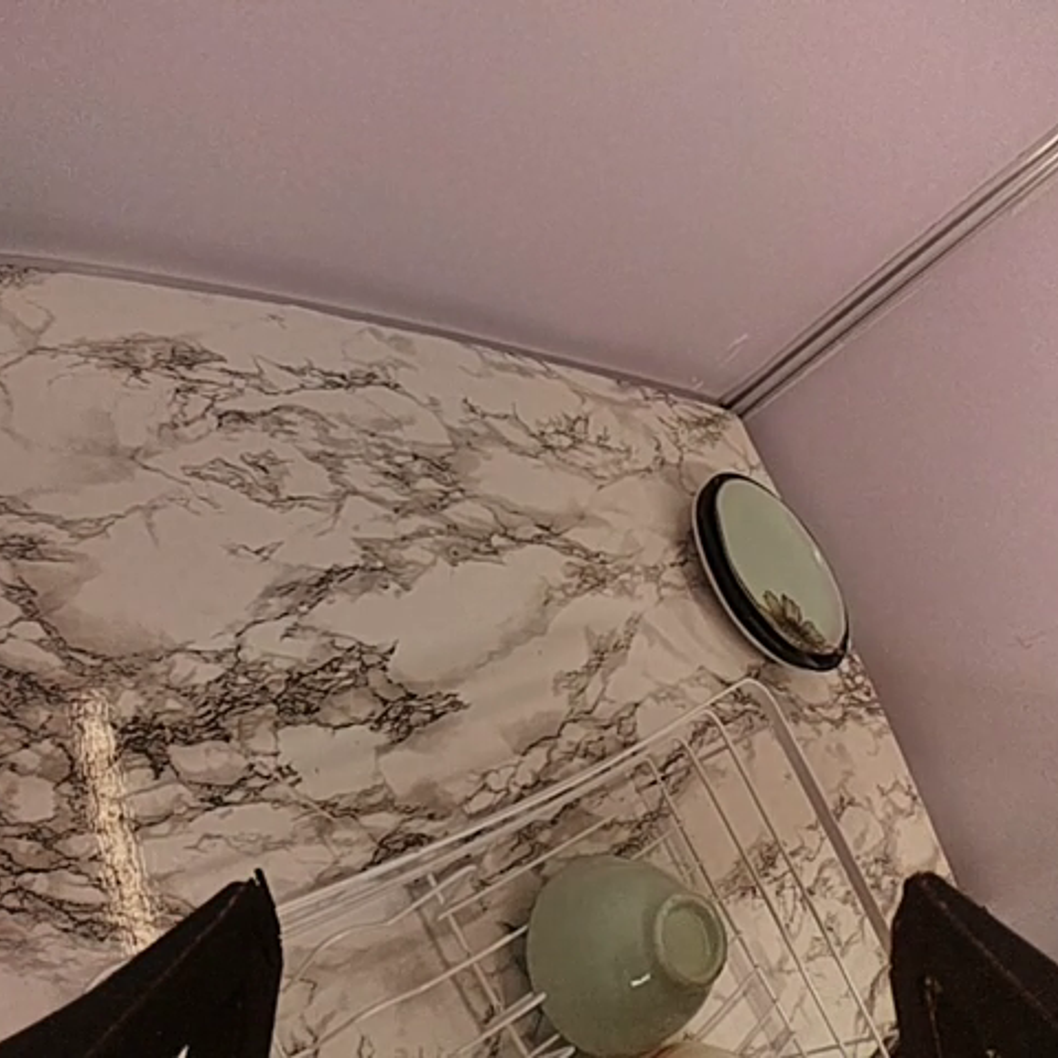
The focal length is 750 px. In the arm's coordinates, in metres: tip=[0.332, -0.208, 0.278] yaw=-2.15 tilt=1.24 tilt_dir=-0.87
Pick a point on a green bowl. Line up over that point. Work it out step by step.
Green bowl: pixel (629, 948)
Spot straight below the gripper: (186, 983)
Error right in the picture ≈ 0.188 m
Error up in the picture ≈ 0.041 m
Picture right, in the arm's axes = (cos(yaw), sin(yaw)) = (cos(-2.15), sin(-2.15)) = (-0.547, -0.837)
Picture up, in the arm's axes = (-sin(yaw), cos(yaw)) = (0.837, -0.547)
Move = error right × picture right + error up × picture up = 0.188 × (-0.547, -0.837) + 0.041 × (0.837, -0.547) = (-0.069, -0.180) m
Target = tip + move = (0.332, -0.208) + (-0.069, -0.180) = (0.263, -0.388) m
Length of the move = √((-0.069)² + (-0.180)²) = 0.193 m
Lined up to begin with (within 0.02 m)? 0.193 ≥ 0.02, so no
